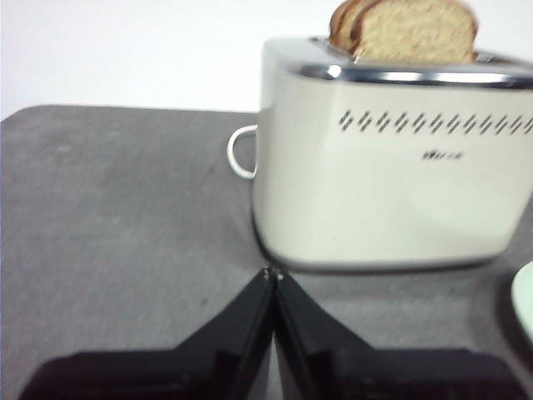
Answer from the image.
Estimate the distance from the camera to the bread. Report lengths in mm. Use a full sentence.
The bread has a depth from the camera of 284 mm.
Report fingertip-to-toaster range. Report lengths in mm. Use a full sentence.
The separation between the fingertips and the toaster measures 182 mm.
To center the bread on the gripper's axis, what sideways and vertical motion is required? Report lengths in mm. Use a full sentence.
The horizontal and vertical correction to target the bread is 108 mm to the right and 90 mm up.
